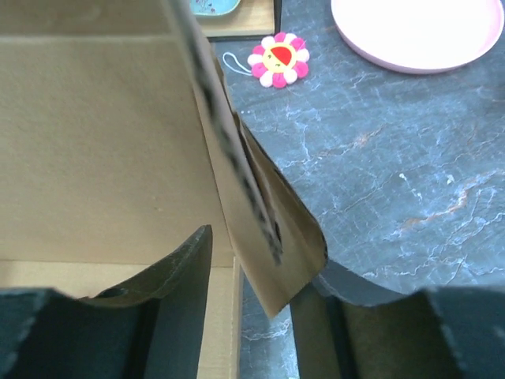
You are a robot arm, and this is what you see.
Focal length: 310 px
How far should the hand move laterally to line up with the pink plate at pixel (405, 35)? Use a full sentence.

The side offset from the fingertips to the pink plate works out to 197 millimeters to the right.

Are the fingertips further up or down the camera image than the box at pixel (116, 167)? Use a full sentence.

The fingertips are further down in the camera image.

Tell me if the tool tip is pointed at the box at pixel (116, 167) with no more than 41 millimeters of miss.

Nope

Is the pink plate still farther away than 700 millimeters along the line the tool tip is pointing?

Nope

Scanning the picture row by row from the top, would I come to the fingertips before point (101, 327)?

Yep.

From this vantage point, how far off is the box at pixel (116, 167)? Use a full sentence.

Relative to the camera, the box at pixel (116, 167) sits at a depth of 135 millimeters.

